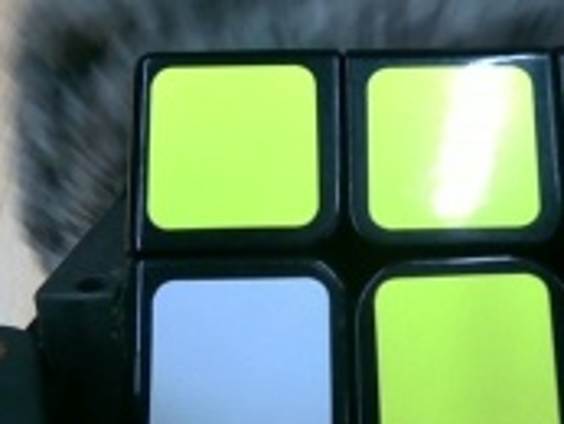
the point at (519,308) further than 1.9 in from cam
(A) No (B) Yes
Answer:
B
Distance from camera: which is greater, the point at (184,370) or the point at (4,194)?
(A) the point at (4,194) (B) the point at (184,370)
Answer:
A
6.5 in: is the puzzle cube at (461,334) farther than that from the camera?
(A) Yes (B) No
Answer:
B
